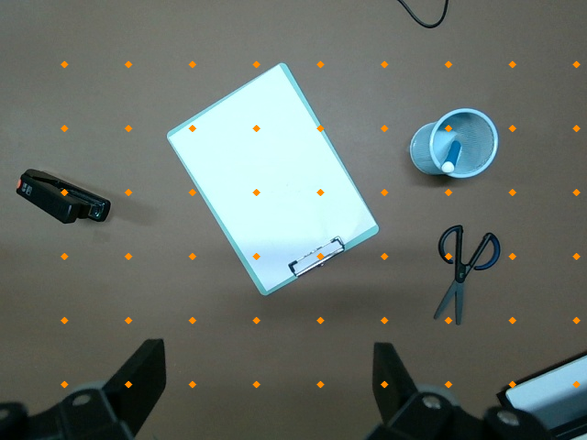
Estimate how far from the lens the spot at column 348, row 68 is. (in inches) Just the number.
21.7
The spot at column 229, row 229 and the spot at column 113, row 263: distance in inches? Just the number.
8.2
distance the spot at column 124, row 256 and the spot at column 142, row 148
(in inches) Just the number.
7.1
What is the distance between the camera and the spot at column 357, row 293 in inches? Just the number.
23.0
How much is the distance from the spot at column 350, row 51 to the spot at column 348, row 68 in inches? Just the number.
1.0
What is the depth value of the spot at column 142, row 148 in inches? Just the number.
22.6
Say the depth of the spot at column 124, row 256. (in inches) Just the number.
23.3
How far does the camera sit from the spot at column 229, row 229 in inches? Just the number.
22.9
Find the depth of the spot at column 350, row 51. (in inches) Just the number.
21.6
